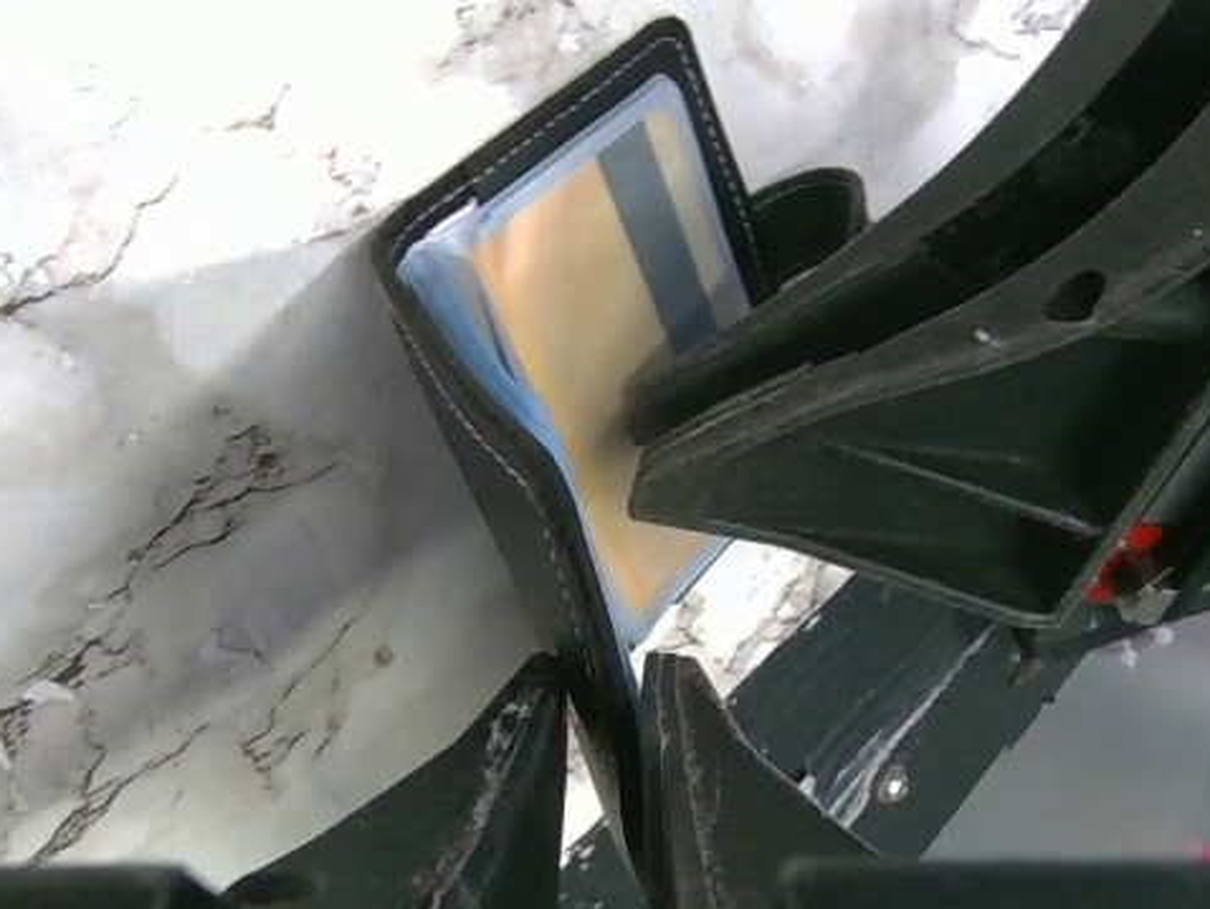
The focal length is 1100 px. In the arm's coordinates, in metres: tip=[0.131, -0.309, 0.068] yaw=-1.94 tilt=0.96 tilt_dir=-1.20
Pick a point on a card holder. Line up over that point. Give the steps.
Card holder: at (785, 224)
Spot straight below the gripper: (380, 586)
Error right in the image: about 0.099 m
Error up in the image: about 0.058 m
Image right, in the arm's axes = (cos(yaw), sin(yaw)) = (cos(-1.94), sin(-1.94)) = (-0.361, -0.933)
Image up, in the arm's axes = (-sin(yaw), cos(yaw)) = (0.933, -0.361)
Move = error right * image right + error up * image up = 0.099 * (-0.361, -0.933) + 0.058 * (0.933, -0.361) = (0.018, -0.113) m
Target = tip + move = (0.131, -0.309) + (0.018, -0.113) = (0.149, -0.422) m
Length of the move = sqrt(0.018^2 + (-0.113)^2) = 0.114 m
Lined up to begin with (within 0.02 m)? 0.114 >= 0.02, so no
